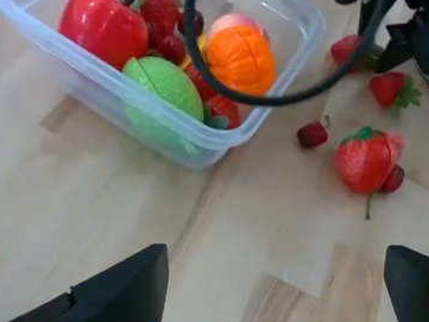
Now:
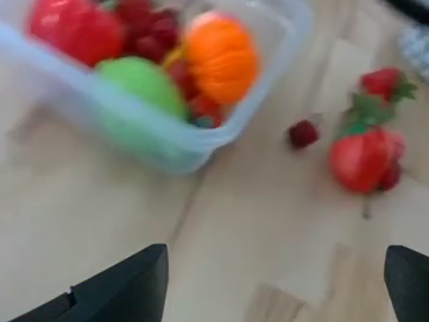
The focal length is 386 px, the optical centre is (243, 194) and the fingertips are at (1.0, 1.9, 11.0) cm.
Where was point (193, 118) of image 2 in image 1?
[210, 117]
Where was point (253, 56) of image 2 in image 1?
[270, 62]
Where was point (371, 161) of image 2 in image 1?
[375, 165]
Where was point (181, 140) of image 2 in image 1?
[198, 139]
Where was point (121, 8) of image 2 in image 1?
[145, 9]
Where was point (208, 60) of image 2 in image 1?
[228, 63]
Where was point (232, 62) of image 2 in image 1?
[250, 67]
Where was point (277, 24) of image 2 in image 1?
[293, 29]
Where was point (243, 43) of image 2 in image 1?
[261, 49]
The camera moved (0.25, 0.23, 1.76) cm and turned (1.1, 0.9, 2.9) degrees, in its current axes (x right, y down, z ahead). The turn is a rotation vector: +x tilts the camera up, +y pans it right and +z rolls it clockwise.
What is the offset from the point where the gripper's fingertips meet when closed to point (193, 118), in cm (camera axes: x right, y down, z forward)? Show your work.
Same point in image 1: (210, 117)
Lens distortion: small
With the camera's turn undone = (210, 117) rotated by (-1.1, -0.9, -2.9) degrees = (200, 126)
Disparity in y = 126 − 118 = 8 px, too small to triangulate
Estimated depth ≈ 24.5 cm
Right of the camera = (x − centre x) × depth / focal length = (193 − 243) × 24.5 / 386 = -3.2 cm
Down from the camera = (y − centre y) × depth / focal length = (118 − 194) × 24.5 / 386 = -4.8 cm
Offset = (right, down, depth) − fingertips = (-3.2, -4.8, 24.5) − (1.0, 1.9, 11.0) = (-4.2, -6.7, 13.5) cm
Would the fingertips close on that exact spot? no
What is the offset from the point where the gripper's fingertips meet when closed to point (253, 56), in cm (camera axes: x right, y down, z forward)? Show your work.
Same point in image 1: (270, 62)
Lens distortion: small
With the camera's turn undone = (270, 62) rotated by (-1.1, -0.9, -2.9) degrees = (257, 69)
Disparity in y = 69 − 56 = 13 px
Pixels from centre = 69 − 194 = -125 px
Depth = (focal length × move down − pixels from centre × move ahead) / disparity = (386 × 0.23 − (-125) × 1.76) / 13 = (88.78 − (-220)) / 13 = 308.78 / 13 = 23.8 cm
Right of the camera = (x − centre x) × depth / focal length = (253 − 243) × 23.8 / 386 = 0.6 cm
Down from the camera = (y − centre y) × depth / focal length = (56 − 194) × 23.8 / 386 = -8.5 cm
Offset = (right, down, depth) − fingertips = (0.6, -8.5, 23.8) − (1.0, 1.9, 11.0) = (-0.4, -10.4, 12.8) cm
Would the fingertips close on that exact spot? no
